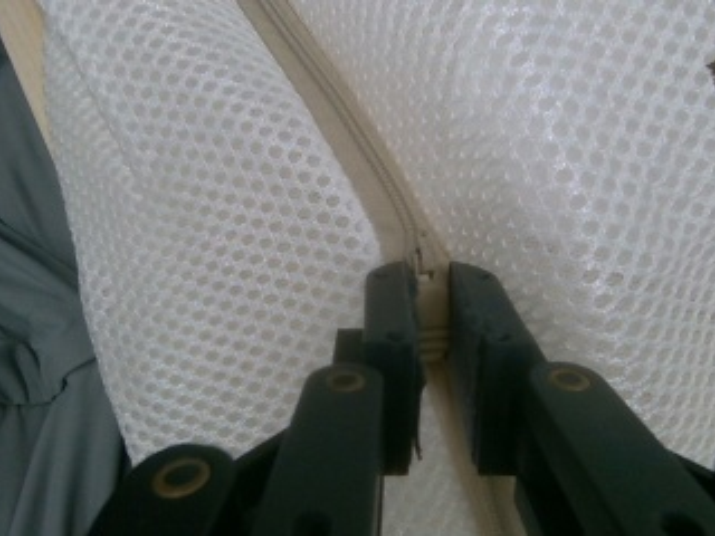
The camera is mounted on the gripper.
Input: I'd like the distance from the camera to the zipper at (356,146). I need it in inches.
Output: It's 3.9 in away.
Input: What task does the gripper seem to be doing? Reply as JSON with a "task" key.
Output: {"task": "operating the zipper on a mesh bag or cover"}
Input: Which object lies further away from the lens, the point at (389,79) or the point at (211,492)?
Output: The point at (389,79) is further away.
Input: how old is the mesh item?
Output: Can't tell its age from a photo.
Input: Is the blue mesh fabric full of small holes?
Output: It has small holes, but it's white.
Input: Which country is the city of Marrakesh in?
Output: Marrakesh is in Morocco.
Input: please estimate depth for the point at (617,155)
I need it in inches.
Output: The point at (617,155) sits about 3.9 in away.
